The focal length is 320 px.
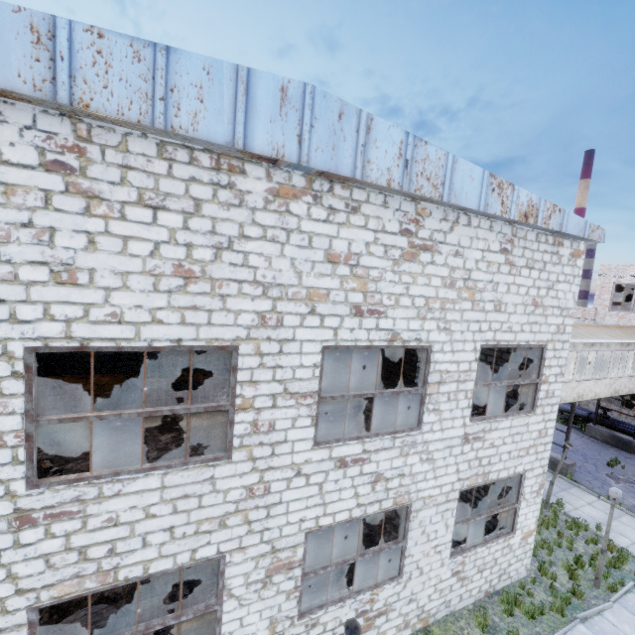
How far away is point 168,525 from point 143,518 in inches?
17.3

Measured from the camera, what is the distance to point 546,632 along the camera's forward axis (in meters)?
8.87

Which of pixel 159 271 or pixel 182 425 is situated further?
pixel 182 425

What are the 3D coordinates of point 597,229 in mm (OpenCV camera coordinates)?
(8021, -2513, 9086)

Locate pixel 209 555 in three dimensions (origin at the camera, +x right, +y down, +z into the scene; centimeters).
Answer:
(-197, 436, 582)

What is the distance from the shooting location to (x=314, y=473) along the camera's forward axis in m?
6.54

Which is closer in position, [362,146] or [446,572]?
[362,146]

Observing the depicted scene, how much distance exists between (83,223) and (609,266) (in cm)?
3257

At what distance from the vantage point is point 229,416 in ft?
18.6

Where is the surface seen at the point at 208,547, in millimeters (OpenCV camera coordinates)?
(-1984, 4194, 5797)

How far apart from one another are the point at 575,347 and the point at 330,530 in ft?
44.4

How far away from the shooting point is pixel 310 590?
9039 mm

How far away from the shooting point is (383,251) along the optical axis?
21.3 feet

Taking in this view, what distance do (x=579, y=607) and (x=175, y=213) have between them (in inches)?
604

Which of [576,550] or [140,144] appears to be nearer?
[140,144]

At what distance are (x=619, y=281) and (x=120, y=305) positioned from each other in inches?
1258

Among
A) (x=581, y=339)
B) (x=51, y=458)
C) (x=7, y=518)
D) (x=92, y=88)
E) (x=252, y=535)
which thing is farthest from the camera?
(x=581, y=339)

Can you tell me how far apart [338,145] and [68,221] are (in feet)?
14.0

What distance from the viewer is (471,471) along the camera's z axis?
8.67 meters

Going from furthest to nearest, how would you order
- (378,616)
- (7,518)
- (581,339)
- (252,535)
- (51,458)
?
1. (581,339)
2. (378,616)
3. (51,458)
4. (252,535)
5. (7,518)

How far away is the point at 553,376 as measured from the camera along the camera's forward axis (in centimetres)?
969

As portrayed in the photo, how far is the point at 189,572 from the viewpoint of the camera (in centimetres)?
926

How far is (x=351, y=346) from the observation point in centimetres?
654
